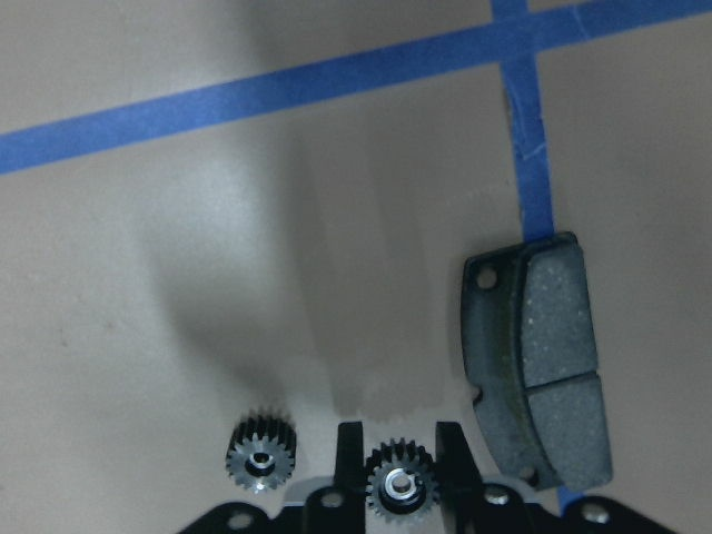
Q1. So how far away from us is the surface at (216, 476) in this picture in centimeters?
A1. 17.2 cm

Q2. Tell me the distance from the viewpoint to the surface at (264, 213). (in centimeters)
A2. 15.0 cm

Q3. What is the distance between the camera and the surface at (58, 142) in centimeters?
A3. 14.0 cm

